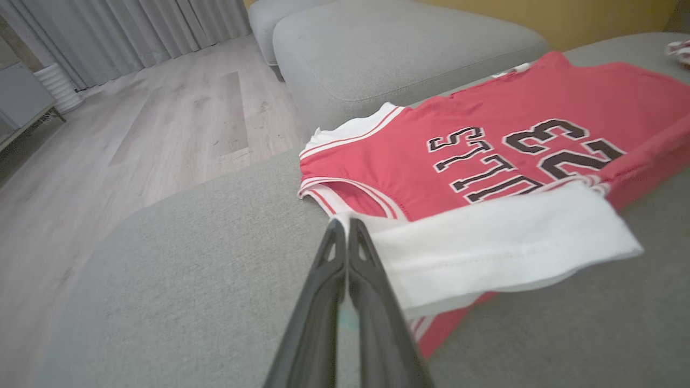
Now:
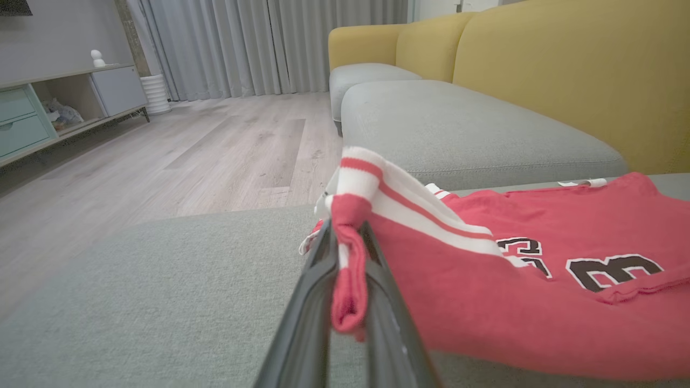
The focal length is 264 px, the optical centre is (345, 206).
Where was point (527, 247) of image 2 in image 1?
[472, 133]
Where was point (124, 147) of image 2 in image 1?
[52, 157]
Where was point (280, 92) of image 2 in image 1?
[198, 48]
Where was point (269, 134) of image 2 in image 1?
[205, 98]
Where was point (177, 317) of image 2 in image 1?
[218, 264]
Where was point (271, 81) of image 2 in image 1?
[183, 37]
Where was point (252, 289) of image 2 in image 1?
[269, 227]
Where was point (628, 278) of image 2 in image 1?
[549, 136]
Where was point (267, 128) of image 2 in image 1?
[200, 92]
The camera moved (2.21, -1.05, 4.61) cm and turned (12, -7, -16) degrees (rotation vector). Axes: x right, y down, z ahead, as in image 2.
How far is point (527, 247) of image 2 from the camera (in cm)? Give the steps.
Match in image 1: (472, 133)
Lens distortion: small
With the camera's turn undone = (472, 133) rotated by (-12, 7, 16) degrees = (519, 230)
Shift in y = 230 - 247 = -17 px
Pixels from centre = 230 - 206 = 24 px
Depth = (focal length × move down - pixels from centre × move ahead) / shift = (264 × (-1.05) - 24 × 4.61) / (-17) = (-277.2 - 110.64) / (-17) = -387.84 / (-17) = 22.8 cm
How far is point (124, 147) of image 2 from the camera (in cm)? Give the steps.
Match in image 1: (52, 157)
Lens distortion: too large to triangulate
Depth by eye ≈ 176.9 cm
